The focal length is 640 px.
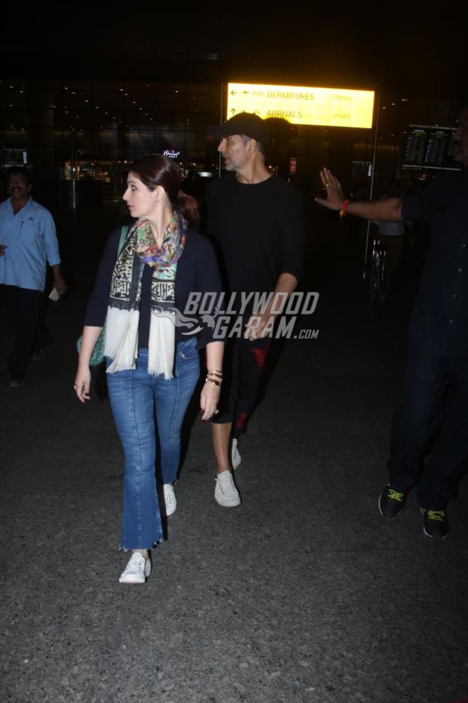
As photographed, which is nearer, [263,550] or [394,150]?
[263,550]

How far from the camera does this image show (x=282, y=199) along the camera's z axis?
3.81 meters

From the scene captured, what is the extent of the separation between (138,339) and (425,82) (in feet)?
73.5

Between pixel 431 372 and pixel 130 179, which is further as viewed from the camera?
pixel 431 372

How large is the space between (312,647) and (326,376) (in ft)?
14.0

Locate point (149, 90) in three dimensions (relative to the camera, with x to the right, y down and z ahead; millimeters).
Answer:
(-4681, -14405, 35688)

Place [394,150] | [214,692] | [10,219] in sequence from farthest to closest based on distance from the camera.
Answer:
[394,150] > [10,219] > [214,692]

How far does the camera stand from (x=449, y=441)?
373 centimetres

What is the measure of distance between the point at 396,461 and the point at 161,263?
6.33 ft

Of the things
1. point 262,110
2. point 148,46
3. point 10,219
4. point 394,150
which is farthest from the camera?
point 394,150

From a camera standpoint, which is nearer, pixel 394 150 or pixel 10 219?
pixel 10 219

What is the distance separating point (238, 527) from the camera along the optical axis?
379cm

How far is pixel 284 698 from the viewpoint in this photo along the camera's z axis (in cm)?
251

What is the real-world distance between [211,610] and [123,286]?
156 cm

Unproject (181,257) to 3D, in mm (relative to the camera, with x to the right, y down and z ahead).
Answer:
(-247, -441, 3018)

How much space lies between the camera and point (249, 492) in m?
4.24

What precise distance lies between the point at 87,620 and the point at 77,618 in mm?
50

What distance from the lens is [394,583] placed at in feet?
10.7

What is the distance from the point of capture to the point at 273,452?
4.89 metres

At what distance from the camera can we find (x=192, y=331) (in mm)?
3213

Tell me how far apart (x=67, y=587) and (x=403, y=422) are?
2062 mm

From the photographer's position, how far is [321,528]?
12.5ft

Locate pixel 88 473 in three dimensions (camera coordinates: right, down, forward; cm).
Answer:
(-100, 84, 441)
